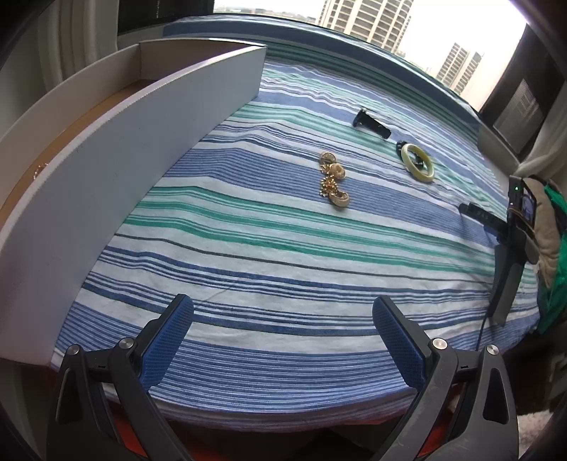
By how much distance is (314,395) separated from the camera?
0.135 metres

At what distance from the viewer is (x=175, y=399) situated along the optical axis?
11.3cm

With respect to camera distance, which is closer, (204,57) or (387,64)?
(204,57)

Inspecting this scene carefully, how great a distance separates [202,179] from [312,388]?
8.64 inches

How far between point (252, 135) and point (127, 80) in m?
0.372

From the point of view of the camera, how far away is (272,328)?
6.27 inches

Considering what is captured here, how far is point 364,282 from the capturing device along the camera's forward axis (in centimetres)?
19.5

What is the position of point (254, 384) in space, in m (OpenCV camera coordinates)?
(-0.020, 0.110, 0.135)

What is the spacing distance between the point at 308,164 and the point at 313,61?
0.501 m

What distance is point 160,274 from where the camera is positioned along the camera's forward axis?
0.159m

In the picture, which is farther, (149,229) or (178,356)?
(149,229)

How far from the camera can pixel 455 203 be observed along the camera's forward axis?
1.014 ft

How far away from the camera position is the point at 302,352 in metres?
0.153

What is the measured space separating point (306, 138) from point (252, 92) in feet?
0.451

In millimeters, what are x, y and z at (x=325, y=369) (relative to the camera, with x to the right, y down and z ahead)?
(35, 106, 149)

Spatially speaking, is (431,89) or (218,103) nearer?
(218,103)

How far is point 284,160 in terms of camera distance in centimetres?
25.4

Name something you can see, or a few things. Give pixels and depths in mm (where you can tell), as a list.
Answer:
- pale green bangle [418, 162]
- striped cloth [248, 248]: 189 mm
- open drawer [142, 142]: 163 mm
